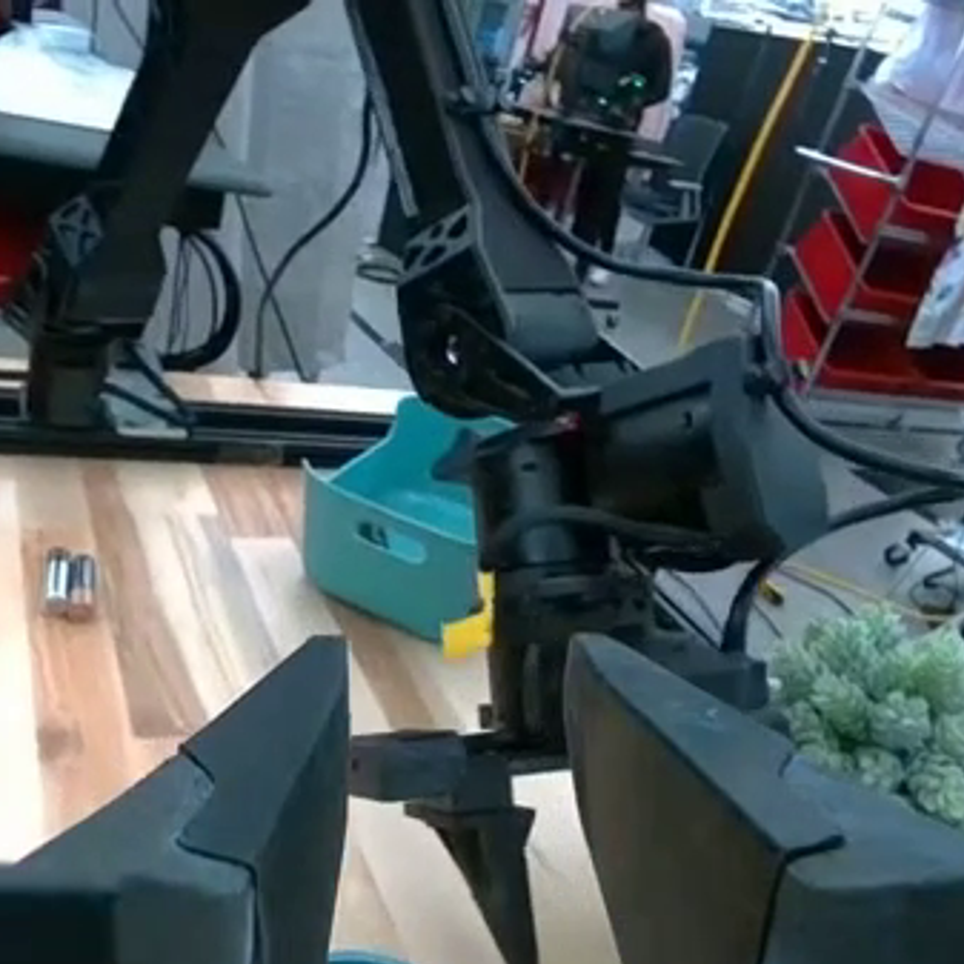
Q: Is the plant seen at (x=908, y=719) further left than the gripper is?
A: No.
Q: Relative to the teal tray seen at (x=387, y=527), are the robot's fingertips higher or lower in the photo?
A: Lower.
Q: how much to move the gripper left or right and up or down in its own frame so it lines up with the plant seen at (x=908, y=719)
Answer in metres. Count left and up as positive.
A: (-0.205, -0.148)
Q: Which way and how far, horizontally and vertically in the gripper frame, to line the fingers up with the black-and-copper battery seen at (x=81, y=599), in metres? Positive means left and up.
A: (+0.168, -0.165)
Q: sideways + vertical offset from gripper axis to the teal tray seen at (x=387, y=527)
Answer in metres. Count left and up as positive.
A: (-0.001, -0.135)
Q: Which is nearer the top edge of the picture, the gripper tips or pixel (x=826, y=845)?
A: The gripper tips.
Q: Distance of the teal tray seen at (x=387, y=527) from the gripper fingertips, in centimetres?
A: 41.9
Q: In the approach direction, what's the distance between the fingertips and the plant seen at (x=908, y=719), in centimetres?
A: 22.0
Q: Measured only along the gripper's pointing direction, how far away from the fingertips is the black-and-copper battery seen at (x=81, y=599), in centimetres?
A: 36.6
